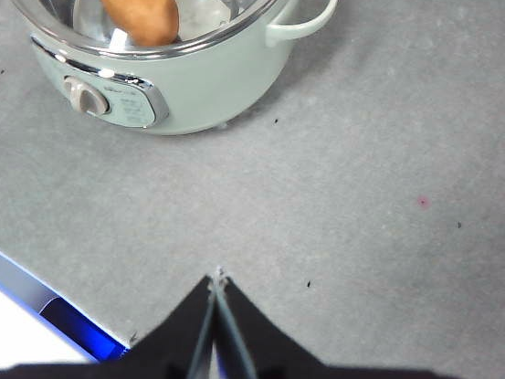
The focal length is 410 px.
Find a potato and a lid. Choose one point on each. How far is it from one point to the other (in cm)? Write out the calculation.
Potato: at (144, 12), depth ≈ 33.8 cm
Lid: at (71, 15), depth ≈ 41.1 cm
Gap across the image ≈ 9.1 cm
Depth gap = 41.1 - 33.8 = 7.3 cm
Total distance = √(gap across the image² + depth gap²) = √(9.1² + 7.3²) = 11.7 cm
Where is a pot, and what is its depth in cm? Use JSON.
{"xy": [189, 85], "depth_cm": 32.3}
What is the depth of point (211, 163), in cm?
40.7
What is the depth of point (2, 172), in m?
0.415
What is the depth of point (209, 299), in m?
0.109
